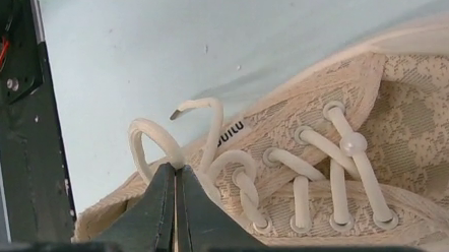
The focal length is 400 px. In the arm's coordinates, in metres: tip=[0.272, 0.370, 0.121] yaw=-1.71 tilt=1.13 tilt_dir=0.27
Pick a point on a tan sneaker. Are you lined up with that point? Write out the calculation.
Tan sneaker: pixel (374, 149)
Going straight down, the gripper lands at: (225, 169)
Gap right in the picture ≈ 0.053 m
Gap up in the picture ≈ 0.007 m
Picture right, in the arm's axes = (cos(yaw), sin(yaw)) = (cos(-1.71), sin(-1.71)) = (-0.139, -0.990)
Picture up, in the arm's axes = (-sin(yaw), cos(yaw)) = (0.990, -0.139)
Move = gap right × picture right + gap up × picture up = 0.053 × (-0.139, -0.990) + 0.007 × (0.990, -0.139) = (0.000, -0.053) m
Target = tip + move = (0.272, 0.370) + (0.000, -0.053) = (0.272, 0.317) m
Length of the move = √(0.000² + (-0.053)²) = 0.053 m
Lined up (within 0.02 m)? 0.053 ≥ 0.02, so no
